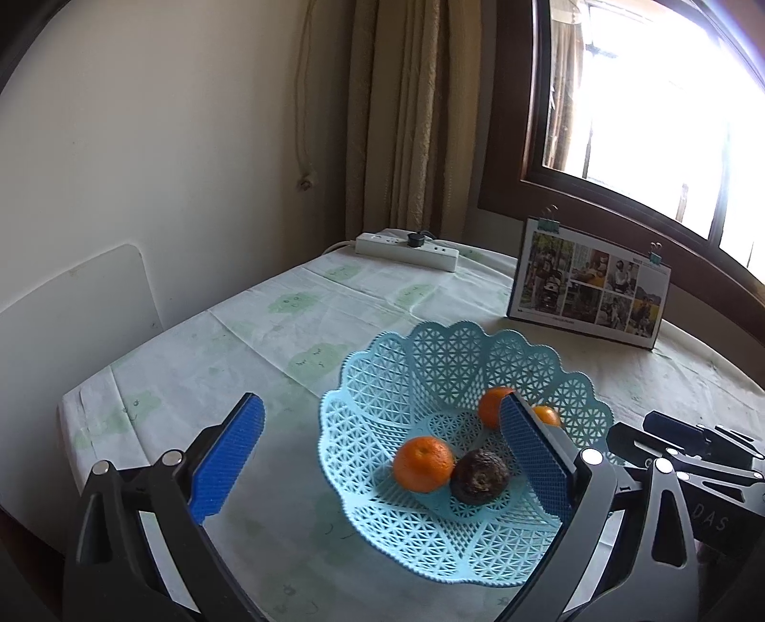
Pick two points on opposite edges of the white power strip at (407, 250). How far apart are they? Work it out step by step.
Real span ≈ 18.6 cm
Opposite edges: (355, 240), (457, 260)
Apparent span = sqrt((457 - 355)^2 + (260 - 240)^2) = 104 px
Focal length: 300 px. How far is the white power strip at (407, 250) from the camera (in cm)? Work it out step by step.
Distance from the camera = focal length * real span / apparent span = 300 * 18.6 / 104 = 53.7 cm
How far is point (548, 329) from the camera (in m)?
0.367
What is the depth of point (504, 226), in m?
0.798
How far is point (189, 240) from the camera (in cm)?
52.7
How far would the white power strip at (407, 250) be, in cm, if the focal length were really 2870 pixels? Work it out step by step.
Distance from the camera = focal length * real span / apparent span = 2870 * 18.6 / 104 = 513.3 cm
